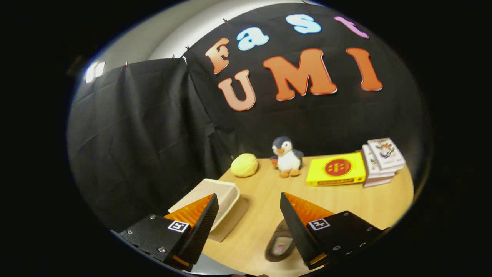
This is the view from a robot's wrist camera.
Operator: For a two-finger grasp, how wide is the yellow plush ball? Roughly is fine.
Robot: 15 cm
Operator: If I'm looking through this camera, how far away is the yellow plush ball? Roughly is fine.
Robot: 69 cm
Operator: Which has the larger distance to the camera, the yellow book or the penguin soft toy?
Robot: the penguin soft toy
